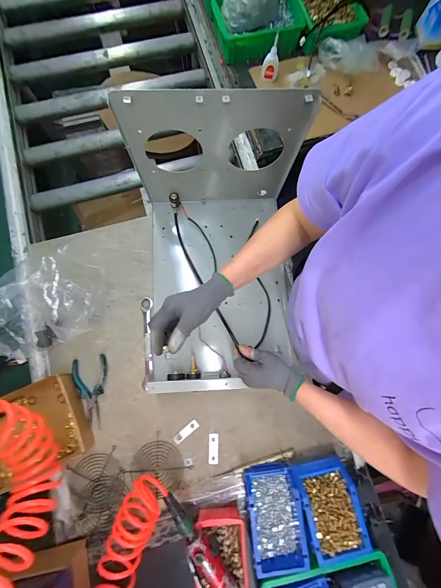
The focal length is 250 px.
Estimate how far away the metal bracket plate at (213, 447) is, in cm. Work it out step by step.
Edge pixels: (213, 433), (213, 465)
Actual size across the line of sight ≈ 7.2 cm
Apparent size = 465 - 433 = 32 px
Distance = focal length · actual size / apparent size = 250 · 7.2 / 32 = 56.2 cm
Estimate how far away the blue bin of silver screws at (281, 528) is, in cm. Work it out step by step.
Edge pixels: (267, 464), (283, 575)
Actual size across the line of sight ≈ 22.8 cm
Apparent size = √((283 - 267)² + (575 - 464)²) = 112 px
Distance = focal length · actual size / apparent size = 250 · 22.8 / 112 = 50.9 cm
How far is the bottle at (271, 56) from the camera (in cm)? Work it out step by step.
Edge pixels: (278, 30), (271, 81)
Actual size across the line of sight ≈ 14.1 cm
Apparent size = √((278 - 271)² + (81 - 30)²) = 51 px
Distance = focal length · actual size / apparent size = 250 · 14.1 / 51 = 69.1 cm
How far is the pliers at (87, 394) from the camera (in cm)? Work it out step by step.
Edge pixels: (104, 354), (98, 426)
Actual size across the line of sight ≈ 16.3 cm
Apparent size = √((104 - 98)² + (426 - 354)²) = 72 px
Distance = focal length · actual size / apparent size = 250 · 16.3 / 72 = 56.6 cm
